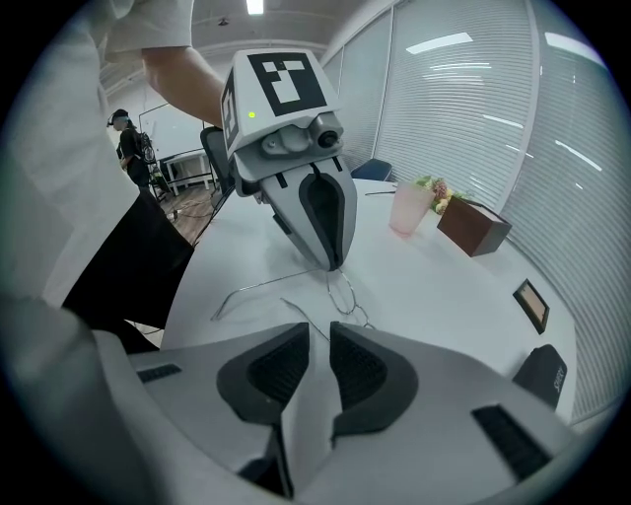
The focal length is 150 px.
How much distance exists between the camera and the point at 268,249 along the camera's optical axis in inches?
8.95

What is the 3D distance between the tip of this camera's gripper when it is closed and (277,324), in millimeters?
52

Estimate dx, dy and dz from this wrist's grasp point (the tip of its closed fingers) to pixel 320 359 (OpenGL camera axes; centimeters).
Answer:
(0.9, -4.4, -1.1)

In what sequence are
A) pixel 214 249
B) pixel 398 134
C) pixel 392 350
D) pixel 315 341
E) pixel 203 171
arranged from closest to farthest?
pixel 392 350 < pixel 315 341 < pixel 214 249 < pixel 398 134 < pixel 203 171

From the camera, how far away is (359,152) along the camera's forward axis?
1462 mm

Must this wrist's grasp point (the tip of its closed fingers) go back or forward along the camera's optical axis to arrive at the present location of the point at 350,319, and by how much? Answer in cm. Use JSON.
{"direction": "forward", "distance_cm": 4.4}

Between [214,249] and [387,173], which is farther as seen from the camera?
[387,173]

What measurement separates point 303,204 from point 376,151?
147.4 centimetres

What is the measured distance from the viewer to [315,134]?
0.342 feet

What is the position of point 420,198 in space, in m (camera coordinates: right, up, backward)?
(0.189, 0.098, -0.239)

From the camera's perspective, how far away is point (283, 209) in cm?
12.0

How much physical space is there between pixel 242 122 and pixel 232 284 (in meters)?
0.170

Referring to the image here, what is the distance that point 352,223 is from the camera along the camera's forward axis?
0.492ft

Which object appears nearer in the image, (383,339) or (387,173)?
(383,339)

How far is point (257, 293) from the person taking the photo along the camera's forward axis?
0.543 feet

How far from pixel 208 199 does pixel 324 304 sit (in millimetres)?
2959

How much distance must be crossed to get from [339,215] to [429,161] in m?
1.024

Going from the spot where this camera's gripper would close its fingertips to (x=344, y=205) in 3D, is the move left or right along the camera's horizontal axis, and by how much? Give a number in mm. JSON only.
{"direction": "right", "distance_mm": 33}

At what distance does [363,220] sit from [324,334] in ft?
0.869

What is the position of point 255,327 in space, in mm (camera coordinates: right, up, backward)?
(-63, -77, -134)

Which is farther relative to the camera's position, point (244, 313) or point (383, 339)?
point (244, 313)

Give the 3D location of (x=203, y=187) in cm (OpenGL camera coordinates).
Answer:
(-256.0, 140.9, -269.4)

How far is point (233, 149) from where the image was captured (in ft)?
0.303

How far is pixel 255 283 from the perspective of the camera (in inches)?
6.94

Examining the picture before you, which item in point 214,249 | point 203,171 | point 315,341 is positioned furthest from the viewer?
point 203,171

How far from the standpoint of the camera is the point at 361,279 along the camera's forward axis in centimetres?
19.6

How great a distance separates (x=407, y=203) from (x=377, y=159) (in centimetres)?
116.5
